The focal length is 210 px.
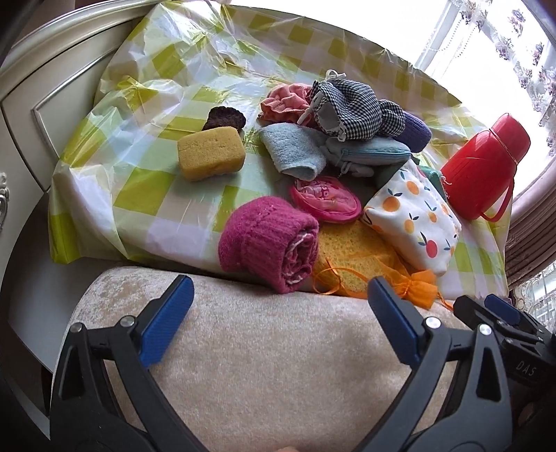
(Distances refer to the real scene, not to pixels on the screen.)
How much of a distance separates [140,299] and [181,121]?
0.240 metres

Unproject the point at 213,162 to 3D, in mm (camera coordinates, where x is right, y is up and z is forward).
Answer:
(-62, 53, 190)

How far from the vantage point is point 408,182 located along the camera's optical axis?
0.648ft

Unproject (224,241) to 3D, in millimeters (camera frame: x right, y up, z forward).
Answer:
(-38, -16, 144)

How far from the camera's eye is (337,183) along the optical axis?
0.732 feet

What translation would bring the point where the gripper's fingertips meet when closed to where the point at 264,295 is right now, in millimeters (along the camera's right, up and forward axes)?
(-10, -17, 8)

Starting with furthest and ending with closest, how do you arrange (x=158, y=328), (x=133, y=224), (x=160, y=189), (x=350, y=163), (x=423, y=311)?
(x=350, y=163) > (x=160, y=189) > (x=133, y=224) > (x=423, y=311) > (x=158, y=328)

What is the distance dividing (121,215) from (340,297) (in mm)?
209

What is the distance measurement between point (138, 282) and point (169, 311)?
0.070 m

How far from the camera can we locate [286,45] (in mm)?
415

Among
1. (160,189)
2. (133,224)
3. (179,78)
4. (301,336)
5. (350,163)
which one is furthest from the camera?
(179,78)

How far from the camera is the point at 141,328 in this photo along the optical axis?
63 mm

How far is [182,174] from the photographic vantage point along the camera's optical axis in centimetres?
20.8

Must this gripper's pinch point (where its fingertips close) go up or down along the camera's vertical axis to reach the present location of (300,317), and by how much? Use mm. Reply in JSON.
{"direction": "down", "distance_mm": 25}

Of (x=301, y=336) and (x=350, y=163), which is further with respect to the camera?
(x=350, y=163)

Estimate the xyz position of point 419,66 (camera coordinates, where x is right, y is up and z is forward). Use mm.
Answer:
(520, 567, 516)

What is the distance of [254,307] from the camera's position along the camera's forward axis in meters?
0.125

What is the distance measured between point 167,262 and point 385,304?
0.559 feet

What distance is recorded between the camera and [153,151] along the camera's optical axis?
215mm

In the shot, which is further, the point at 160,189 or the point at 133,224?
the point at 160,189

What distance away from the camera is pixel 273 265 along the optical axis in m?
0.124

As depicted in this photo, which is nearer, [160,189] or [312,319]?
[312,319]

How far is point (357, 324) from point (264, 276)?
0.220 ft

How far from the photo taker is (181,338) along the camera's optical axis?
3.75 inches

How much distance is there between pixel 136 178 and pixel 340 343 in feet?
0.776

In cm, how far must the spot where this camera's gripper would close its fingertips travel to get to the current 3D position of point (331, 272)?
5.4

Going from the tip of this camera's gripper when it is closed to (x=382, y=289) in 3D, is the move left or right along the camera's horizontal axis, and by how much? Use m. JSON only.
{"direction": "right", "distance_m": 0.052}
